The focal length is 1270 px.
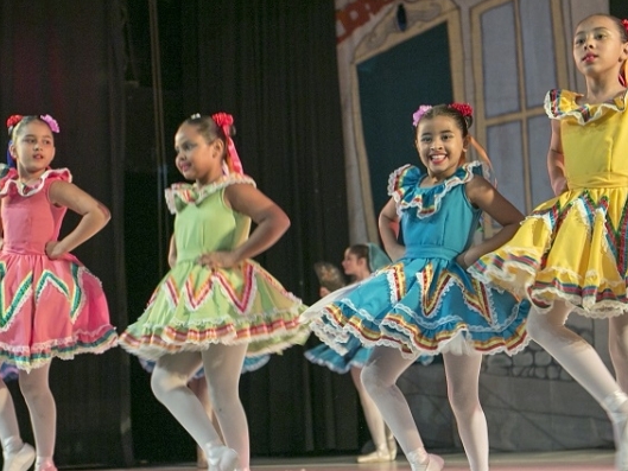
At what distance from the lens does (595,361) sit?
131 inches

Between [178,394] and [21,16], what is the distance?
4062mm

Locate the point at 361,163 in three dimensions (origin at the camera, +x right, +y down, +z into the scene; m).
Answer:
(0.29, -0.44, 7.68)

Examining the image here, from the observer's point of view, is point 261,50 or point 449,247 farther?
point 261,50

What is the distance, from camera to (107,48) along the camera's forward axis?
753 centimetres

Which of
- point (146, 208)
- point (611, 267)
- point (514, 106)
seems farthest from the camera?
point (146, 208)

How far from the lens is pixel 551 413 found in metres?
6.81

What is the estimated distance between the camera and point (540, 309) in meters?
3.36

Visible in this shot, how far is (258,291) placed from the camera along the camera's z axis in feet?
13.4

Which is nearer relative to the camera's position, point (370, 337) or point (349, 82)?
point (370, 337)

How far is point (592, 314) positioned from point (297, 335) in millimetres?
1115

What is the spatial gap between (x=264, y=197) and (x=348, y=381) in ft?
12.4

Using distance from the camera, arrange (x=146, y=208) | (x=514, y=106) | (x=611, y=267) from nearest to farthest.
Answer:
(x=611, y=267), (x=514, y=106), (x=146, y=208)

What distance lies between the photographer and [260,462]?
7339 millimetres

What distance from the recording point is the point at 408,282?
140 inches

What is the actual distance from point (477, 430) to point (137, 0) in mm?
5177

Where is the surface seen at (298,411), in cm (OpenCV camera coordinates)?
(-9, 108, 781)

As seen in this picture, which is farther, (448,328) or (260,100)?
(260,100)

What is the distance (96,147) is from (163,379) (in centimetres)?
367

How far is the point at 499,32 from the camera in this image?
6934 mm

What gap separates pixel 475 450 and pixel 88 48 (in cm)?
460

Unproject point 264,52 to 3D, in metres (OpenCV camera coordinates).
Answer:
(-0.31, -1.14, 7.90)

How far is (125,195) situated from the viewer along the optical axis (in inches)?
319
